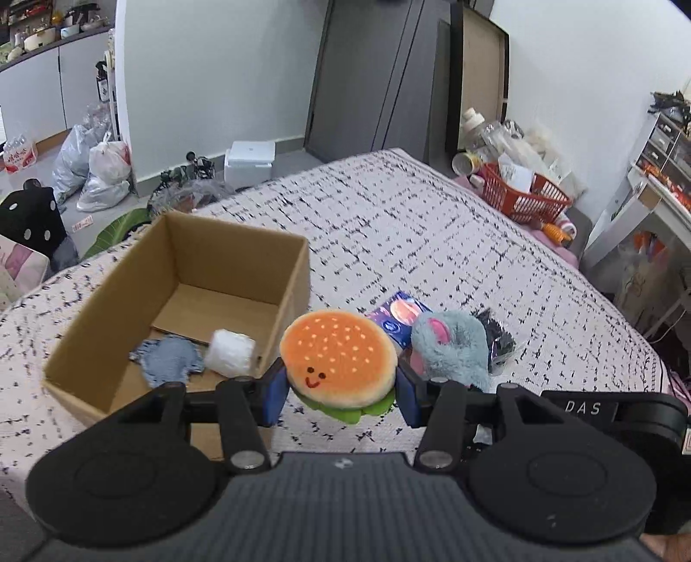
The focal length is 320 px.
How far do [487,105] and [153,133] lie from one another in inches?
47.16

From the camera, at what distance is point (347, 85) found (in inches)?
49.02

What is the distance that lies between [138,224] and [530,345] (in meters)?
1.225

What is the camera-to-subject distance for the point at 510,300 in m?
0.398

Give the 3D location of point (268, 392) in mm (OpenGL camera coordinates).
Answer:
(-25, -35, -104)

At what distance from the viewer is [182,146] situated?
1138 millimetres

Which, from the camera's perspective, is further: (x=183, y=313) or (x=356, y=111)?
(x=356, y=111)

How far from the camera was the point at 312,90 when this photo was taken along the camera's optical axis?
1391 millimetres

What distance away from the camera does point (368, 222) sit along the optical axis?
459 mm

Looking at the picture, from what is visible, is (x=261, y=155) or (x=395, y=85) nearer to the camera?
(x=395, y=85)

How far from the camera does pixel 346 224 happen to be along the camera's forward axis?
44.9 centimetres

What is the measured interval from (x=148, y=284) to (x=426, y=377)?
0.266 meters

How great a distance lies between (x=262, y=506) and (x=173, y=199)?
114.1cm

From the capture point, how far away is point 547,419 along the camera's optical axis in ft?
0.235

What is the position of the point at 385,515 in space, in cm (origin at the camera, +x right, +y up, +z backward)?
(0.7, -3.9, -4.5)

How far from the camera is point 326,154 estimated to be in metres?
1.541

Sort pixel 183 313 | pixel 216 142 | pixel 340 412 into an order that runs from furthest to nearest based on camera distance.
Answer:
1. pixel 216 142
2. pixel 183 313
3. pixel 340 412

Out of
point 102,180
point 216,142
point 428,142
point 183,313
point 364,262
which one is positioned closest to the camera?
point 183,313

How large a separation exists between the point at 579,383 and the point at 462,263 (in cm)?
23.5

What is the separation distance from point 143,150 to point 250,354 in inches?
47.73

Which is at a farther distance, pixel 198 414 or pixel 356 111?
pixel 356 111

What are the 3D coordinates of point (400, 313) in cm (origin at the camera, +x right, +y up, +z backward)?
(6.0, -2.5, -32.8)

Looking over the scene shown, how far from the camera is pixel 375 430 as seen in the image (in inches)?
10.00
